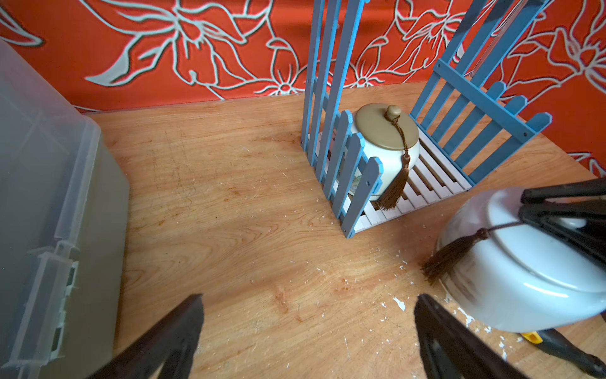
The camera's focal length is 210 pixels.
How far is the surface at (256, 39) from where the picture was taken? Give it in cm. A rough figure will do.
The surface at (256, 39) sits about 45 cm away.
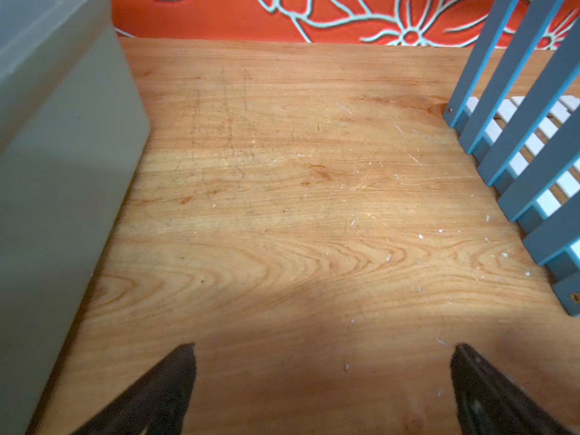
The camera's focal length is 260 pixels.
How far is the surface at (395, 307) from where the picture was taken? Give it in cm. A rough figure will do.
The surface at (395, 307) sits about 16 cm away.
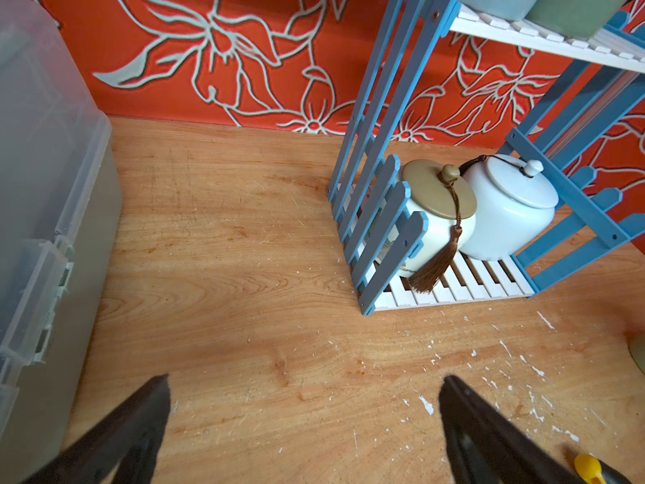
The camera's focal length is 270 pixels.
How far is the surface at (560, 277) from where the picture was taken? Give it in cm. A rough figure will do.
The surface at (560, 277) sits about 41 cm away.
